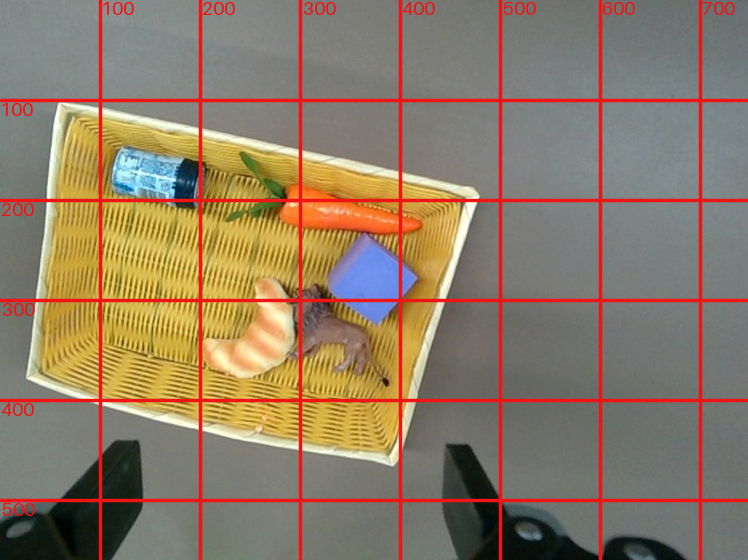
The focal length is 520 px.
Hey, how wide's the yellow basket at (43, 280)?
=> around 15.2 in
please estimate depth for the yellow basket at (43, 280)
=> around 19.6 in
